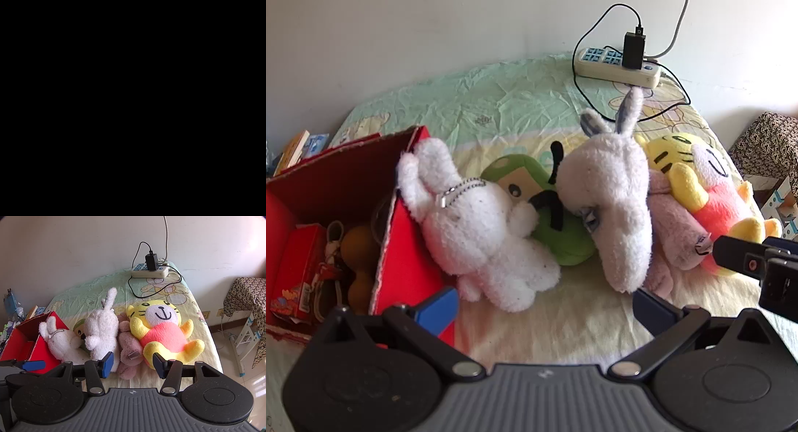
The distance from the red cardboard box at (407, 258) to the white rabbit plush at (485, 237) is 59 mm.
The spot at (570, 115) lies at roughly 409 mm from the camera.
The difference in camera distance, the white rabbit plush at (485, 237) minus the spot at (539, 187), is -47 mm.
